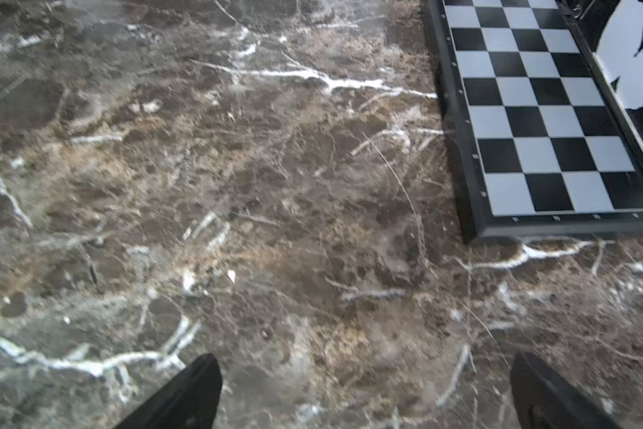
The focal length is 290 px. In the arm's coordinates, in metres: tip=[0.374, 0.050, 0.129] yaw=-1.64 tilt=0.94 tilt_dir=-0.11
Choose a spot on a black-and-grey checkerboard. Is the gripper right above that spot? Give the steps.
Black-and-grey checkerboard: at (536, 112)
Where the gripper would land: (354, 363)
Error right in the image ≈ 0.157 m
Error up in the image ≈ 0.187 m
Image right, in the arm's axes = (cos(yaw), sin(yaw)) = (cos(-1.64), sin(-1.64)) = (-0.069, -0.998)
Image up, in the arm's axes = (-sin(yaw), cos(yaw)) = (0.998, -0.069)
Move = error right · image right + error up · image up = 0.157 · (-0.069, -0.998) + 0.187 · (0.998, -0.069) = (0.176, -0.170) m
Goal = tip + move = (0.374, 0.050) + (0.176, -0.170) = (0.550, -0.120) m
Distance to move = √(0.176² + (-0.170)²) = 0.245 m
Lined up (within 0.02 m)? 0.245 ≥ 0.02, so no
